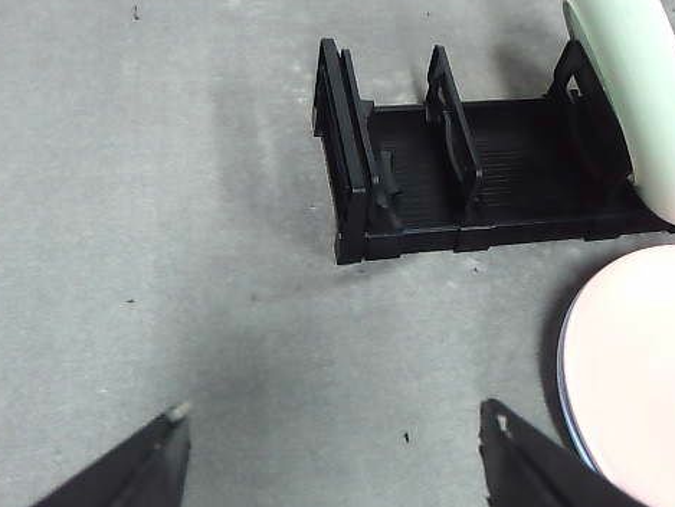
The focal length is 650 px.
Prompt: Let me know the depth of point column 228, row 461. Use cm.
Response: Roughly 34.6 centimeters.

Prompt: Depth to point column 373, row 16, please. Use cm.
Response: It's 53.3 centimeters away.

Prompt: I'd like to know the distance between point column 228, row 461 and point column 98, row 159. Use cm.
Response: About 22.0 centimeters apart.

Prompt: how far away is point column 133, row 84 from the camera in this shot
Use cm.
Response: Maybe 47.3 centimeters.

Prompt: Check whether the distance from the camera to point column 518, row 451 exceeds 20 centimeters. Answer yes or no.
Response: No.

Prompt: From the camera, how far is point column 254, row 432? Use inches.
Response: Roughly 14.0 inches.

